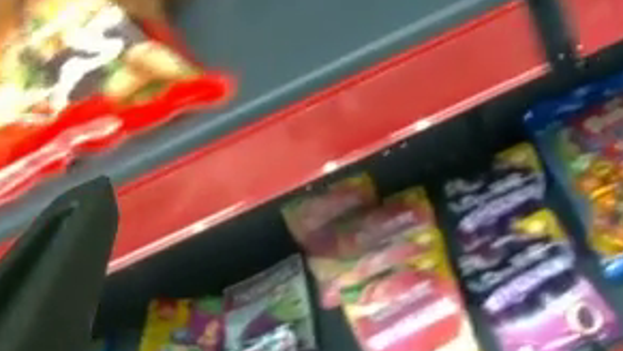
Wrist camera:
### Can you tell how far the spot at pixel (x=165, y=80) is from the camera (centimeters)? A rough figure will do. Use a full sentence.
The scene depth at the spot at pixel (x=165, y=80) is 39 cm.

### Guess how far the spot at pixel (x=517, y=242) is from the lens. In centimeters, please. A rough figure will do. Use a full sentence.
The spot at pixel (x=517, y=242) appears at a camera distance of 72 cm.

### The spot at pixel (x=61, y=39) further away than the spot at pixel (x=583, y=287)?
No.

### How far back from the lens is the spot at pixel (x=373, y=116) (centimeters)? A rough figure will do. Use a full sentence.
Along the camera's viewing axis, the spot at pixel (x=373, y=116) is 36 cm out.

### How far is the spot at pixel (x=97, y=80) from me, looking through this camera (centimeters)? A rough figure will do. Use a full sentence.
The spot at pixel (x=97, y=80) is at a depth of 39 cm.

